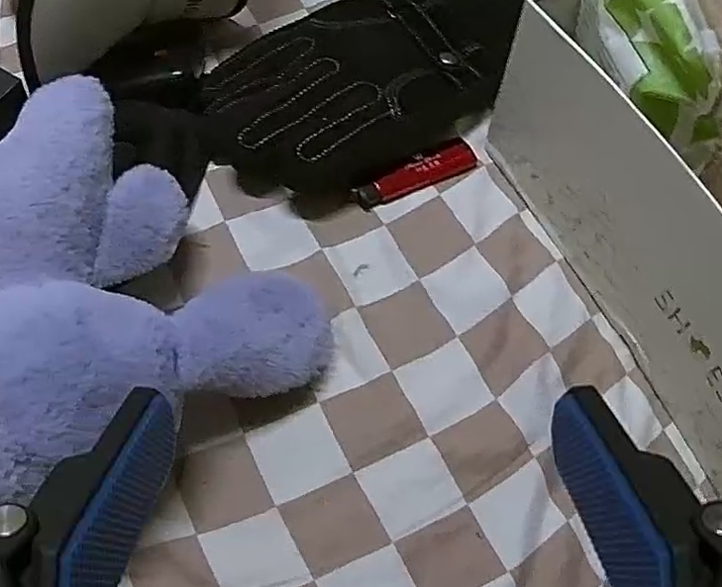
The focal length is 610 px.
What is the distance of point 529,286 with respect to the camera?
0.323 meters

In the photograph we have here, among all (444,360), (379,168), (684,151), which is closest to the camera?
(684,151)

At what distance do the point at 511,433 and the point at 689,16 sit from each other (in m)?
0.204

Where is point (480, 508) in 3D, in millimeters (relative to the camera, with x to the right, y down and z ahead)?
(55, 100, 267)

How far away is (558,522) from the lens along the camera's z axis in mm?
265

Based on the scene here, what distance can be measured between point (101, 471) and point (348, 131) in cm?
26.2

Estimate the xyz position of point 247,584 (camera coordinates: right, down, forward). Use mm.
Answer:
(-50, 129, 244)

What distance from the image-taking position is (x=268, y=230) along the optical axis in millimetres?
326

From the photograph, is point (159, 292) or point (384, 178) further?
point (384, 178)

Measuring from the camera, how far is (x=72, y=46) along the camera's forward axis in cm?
29.8

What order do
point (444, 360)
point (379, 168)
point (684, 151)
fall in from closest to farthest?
point (684, 151), point (444, 360), point (379, 168)

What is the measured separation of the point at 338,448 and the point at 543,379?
0.108m

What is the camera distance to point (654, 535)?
0.243 ft

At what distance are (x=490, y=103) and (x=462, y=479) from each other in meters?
0.232

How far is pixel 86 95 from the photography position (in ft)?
0.867

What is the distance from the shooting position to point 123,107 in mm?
339

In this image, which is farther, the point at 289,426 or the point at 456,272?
the point at 456,272

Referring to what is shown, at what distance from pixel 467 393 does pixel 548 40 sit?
0.584 ft

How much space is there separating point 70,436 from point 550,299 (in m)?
0.244

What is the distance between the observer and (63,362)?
0.193 metres

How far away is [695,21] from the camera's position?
195mm

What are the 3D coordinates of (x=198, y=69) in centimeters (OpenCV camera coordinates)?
(-10.4, -14.1, 36.0)

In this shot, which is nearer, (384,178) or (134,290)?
(134,290)
